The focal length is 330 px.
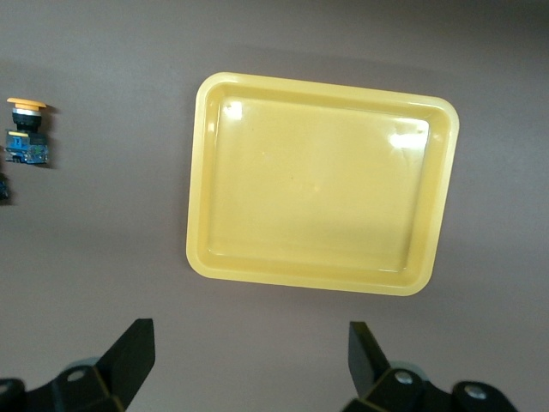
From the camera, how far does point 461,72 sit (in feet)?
1.428

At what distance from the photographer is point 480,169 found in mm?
455

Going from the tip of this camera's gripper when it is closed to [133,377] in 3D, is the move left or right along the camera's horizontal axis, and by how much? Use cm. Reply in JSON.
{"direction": "left", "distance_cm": 4.5}

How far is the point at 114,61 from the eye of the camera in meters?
0.428

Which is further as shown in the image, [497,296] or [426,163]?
[497,296]

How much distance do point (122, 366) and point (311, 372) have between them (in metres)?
0.439

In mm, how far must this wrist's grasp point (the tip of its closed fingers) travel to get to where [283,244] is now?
305

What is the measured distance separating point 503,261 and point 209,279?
42.5 centimetres

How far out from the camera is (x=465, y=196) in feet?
1.512

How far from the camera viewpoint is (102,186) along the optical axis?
1.485 ft

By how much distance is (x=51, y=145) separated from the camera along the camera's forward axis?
1.453 ft

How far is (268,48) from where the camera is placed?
428 millimetres

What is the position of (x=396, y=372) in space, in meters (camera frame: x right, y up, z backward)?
(0.039, -0.054, -0.108)

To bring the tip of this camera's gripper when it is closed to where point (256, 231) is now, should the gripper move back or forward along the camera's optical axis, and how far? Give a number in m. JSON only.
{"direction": "forward", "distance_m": 0.301}

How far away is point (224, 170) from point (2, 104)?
0.304m

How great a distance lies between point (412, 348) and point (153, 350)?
1.495 ft

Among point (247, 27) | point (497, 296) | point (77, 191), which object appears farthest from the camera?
point (497, 296)

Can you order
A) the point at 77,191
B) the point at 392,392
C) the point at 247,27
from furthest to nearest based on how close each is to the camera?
the point at 77,191, the point at 247,27, the point at 392,392

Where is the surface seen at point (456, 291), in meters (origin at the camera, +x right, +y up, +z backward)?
(0.263, -0.123, -0.482)

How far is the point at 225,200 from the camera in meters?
0.457

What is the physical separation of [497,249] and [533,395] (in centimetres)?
24.5

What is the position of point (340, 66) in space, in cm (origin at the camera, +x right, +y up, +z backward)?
(8.3, 18.4, -43.2)

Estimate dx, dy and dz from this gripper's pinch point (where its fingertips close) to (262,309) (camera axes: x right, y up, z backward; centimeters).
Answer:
(-1.1, -8.9, -31.8)

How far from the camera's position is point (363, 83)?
1.430 feet

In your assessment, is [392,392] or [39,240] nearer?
[392,392]

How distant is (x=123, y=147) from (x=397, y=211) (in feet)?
1.266

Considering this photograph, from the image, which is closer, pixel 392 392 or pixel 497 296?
pixel 392 392
